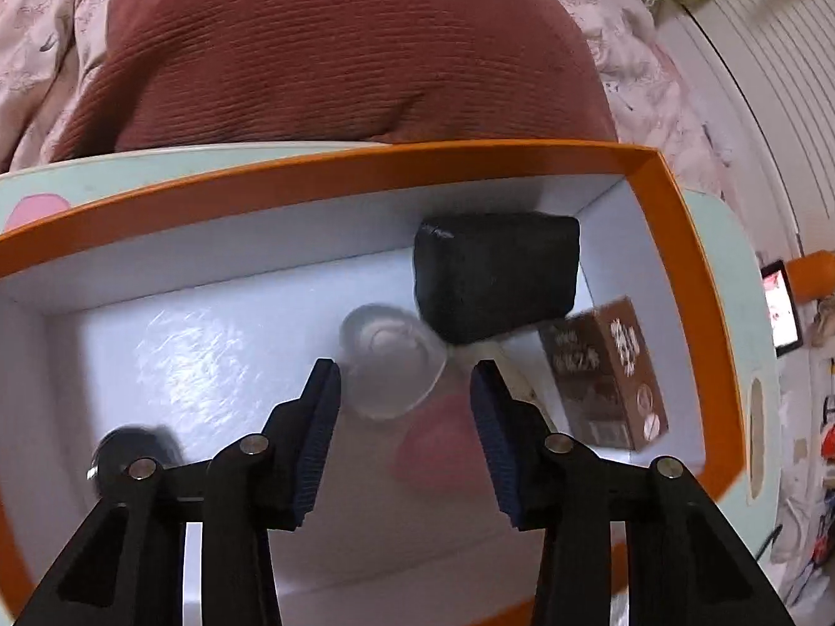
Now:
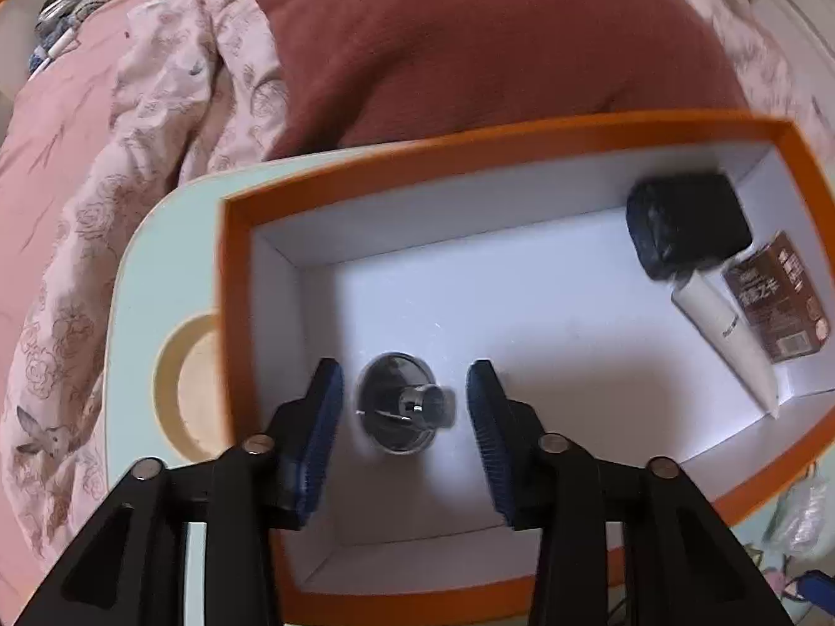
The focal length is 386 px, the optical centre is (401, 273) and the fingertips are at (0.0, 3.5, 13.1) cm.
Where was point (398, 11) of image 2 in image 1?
out of view
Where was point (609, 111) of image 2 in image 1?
[408, 135]
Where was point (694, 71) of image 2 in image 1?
[540, 80]
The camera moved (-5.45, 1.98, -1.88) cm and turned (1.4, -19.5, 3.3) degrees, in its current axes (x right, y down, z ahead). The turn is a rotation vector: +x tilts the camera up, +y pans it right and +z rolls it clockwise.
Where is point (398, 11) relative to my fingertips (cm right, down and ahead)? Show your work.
Same point in image 1: out of view, so can't triangulate
Estimated depth ≈ 15.5 cm
Right of the camera ≈ -0.2 cm
Down from the camera ≈ -12.7 cm
From the fingertips = (right, down, depth) - fingertips = (-0.2, -12.7, 15.5) - (0.0, 3.5, 13.1) = (-0.2, -16.2, 2.4) cm
If I closed now, would that point be between the fingertips? no
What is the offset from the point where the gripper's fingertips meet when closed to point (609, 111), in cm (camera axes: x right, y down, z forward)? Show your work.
Same point in image 1: (408, 135)
Lens distortion: too large to triangulate
Estimated depth ≈ 16.3 cm
Right of the camera ≈ 10.6 cm
Down from the camera ≈ -8.3 cm
From the fingertips = (right, down, depth) - fingertips = (10.6, -8.3, 16.3) - (0.0, 3.5, 13.1) = (10.6, -11.8, 3.2) cm
If I closed now, would that point be between the fingertips? no
